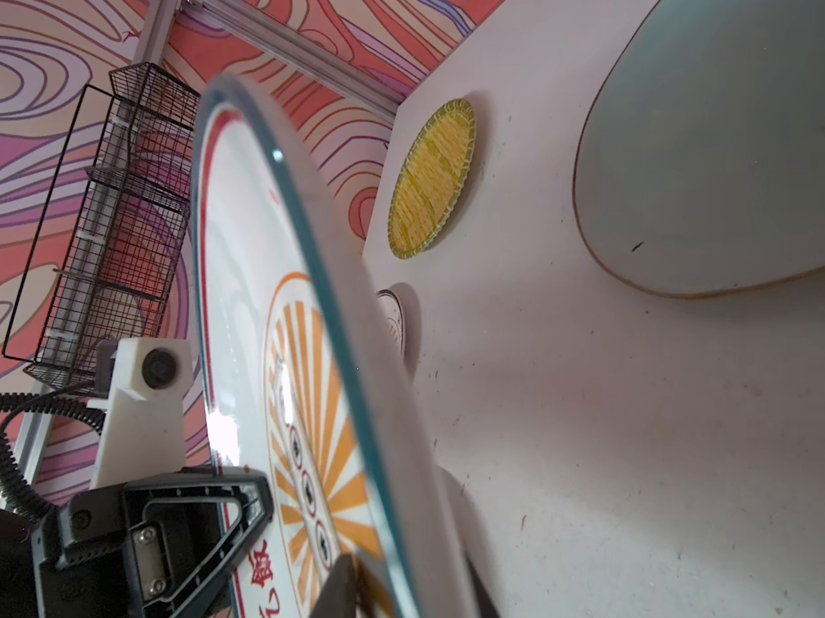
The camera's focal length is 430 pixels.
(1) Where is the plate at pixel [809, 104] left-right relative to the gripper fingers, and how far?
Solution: Right: 18.6 centimetres
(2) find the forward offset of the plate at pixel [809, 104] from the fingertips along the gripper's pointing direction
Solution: Approximately 16.3 centimetres
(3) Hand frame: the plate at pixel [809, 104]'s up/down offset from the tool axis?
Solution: Up: 8.6 centimetres
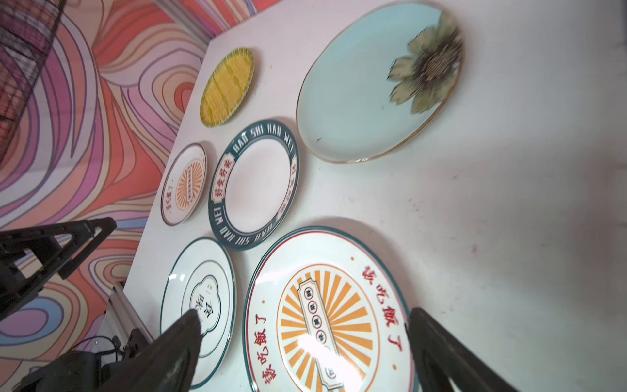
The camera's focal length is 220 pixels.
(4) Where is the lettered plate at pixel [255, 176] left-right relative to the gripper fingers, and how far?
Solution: Left: 8.7 centimetres
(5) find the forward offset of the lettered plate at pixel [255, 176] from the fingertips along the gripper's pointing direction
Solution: Approximately 28.4 centimetres
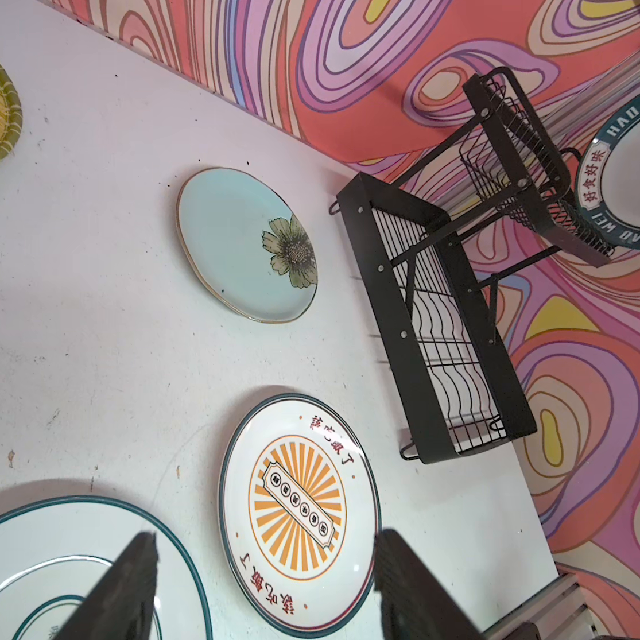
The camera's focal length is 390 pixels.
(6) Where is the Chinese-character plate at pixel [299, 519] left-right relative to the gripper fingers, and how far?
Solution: Right: 3.3 centimetres
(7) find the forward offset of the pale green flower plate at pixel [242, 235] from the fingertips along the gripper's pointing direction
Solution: Approximately 41.8 centimetres
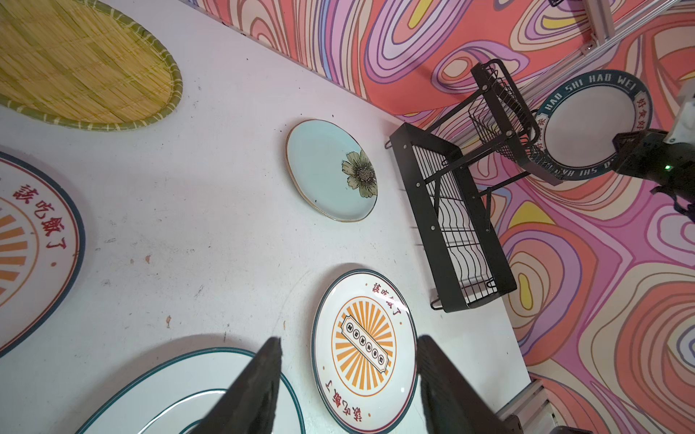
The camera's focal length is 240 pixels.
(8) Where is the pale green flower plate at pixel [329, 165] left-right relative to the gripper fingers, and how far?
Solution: Left: 3.7 centimetres
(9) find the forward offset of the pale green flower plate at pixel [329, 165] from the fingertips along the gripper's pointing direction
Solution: Approximately 39.2 centimetres
